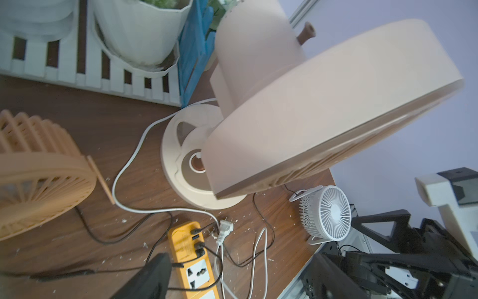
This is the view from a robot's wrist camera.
**Question:** If a horizontal line sweeps down the photo from its top edge, which would it touch first, the orange-yellow power strip or the white fan at column 326, row 215?
**Answer:** the white fan

**Question:** If a detector's box for the orange-yellow power strip landed squarely on the white fan at column 326, row 215, is the box displaced to the left or right of where it belongs?
**Answer:** right

**Question:** Which side should I shove the orange fan at column 48, row 176 from, left or right, so it slides out of the frame across the closer side edge?
**Answer:** right

**Question:** Going by the picture, should the orange fan at column 48, row 176 be shifted right or left to make it more off-centre?
**Answer:** left

**Question:** Turning the photo upside down by flipping it top to bottom, on which side would the white fan at column 326, row 215 appear, right or left?
**Answer:** right

**Question:** In a 180-degree rotated copy of this photo, is the gripper to the right of the orange-yellow power strip?
**Answer:** no

